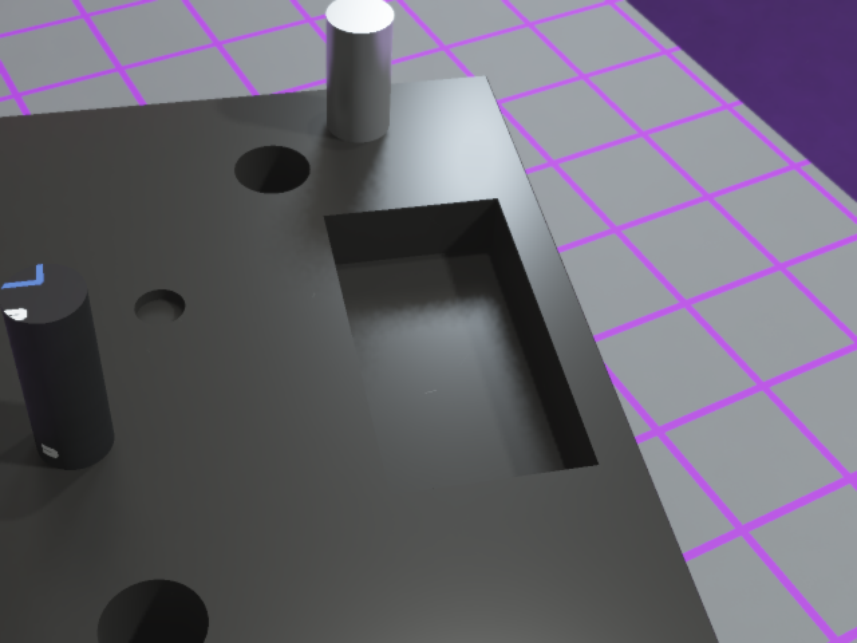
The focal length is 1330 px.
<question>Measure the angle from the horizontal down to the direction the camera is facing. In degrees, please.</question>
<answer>46</answer>
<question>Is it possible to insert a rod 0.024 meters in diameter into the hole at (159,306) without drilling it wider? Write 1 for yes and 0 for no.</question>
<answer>0</answer>
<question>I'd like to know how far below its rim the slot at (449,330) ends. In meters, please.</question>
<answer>0.018</answer>
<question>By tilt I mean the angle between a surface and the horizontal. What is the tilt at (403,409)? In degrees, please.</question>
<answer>0</answer>
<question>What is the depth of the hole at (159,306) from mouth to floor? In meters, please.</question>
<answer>0.003</answer>
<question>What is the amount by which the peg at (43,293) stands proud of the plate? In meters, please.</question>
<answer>0.046</answer>
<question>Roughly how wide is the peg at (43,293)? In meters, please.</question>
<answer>0.017</answer>
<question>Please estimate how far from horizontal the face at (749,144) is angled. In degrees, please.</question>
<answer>0</answer>
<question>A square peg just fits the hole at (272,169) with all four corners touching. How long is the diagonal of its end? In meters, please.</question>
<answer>0.021</answer>
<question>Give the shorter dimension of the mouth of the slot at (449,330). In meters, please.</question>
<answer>0.048</answer>
